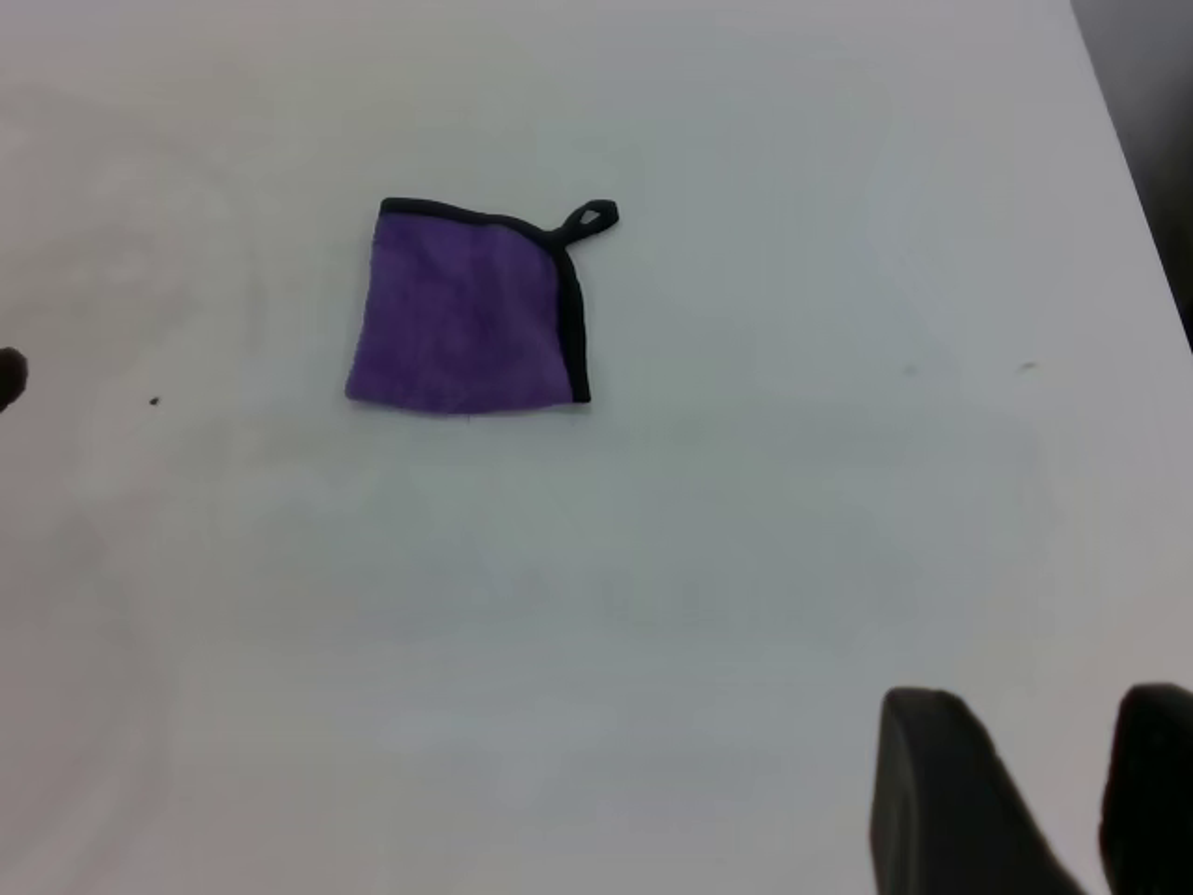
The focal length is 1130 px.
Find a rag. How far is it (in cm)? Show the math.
Position in the image: (468, 308)
Edges: (369, 283), (585, 317)
Apparent size = √((585 - 369)² + (317 - 283)²) = 219 px
Actual size ≈ 11.2 cm
Depth = focal length · actual size / apparent size = 1130 · 11.2 / 219 = 57.8 cm
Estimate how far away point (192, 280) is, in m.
0.598
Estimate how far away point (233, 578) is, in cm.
51.0
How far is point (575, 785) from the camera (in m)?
0.464
